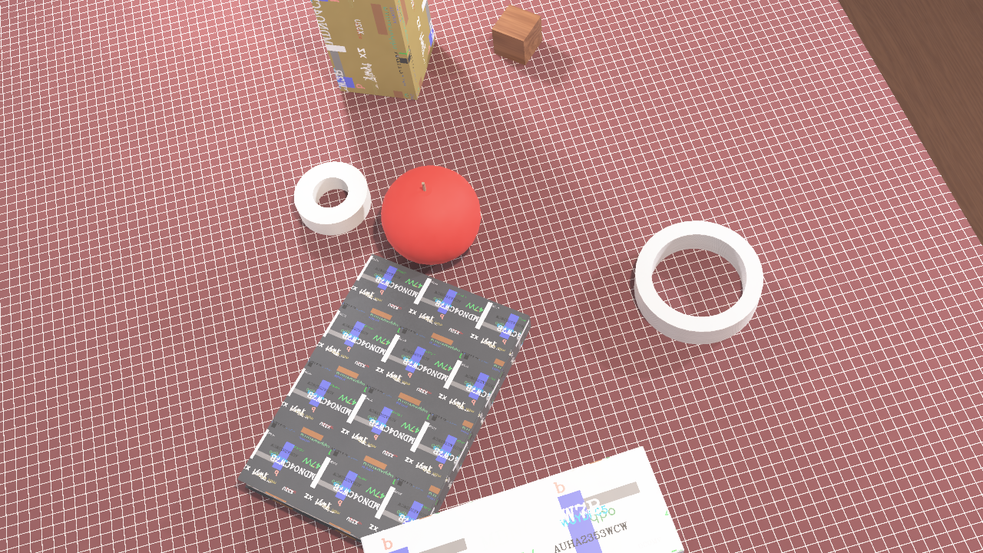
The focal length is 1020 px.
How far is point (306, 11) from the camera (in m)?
1.028
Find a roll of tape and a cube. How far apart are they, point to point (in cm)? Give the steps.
Roll of tape: at (337, 214), depth ≈ 88.6 cm
Cube: at (517, 34), depth ≈ 94.6 cm
Offset in the image plane ≈ 23.2 cm
Depth offset = 94.6 − 88.6 = 6.0 cm
Straight-line distance = √(offset in the image plane² + depth offset²) = √(23.2² + 6.0²) = 24.0 cm
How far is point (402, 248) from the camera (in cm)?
83.4
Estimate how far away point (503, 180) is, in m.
0.911
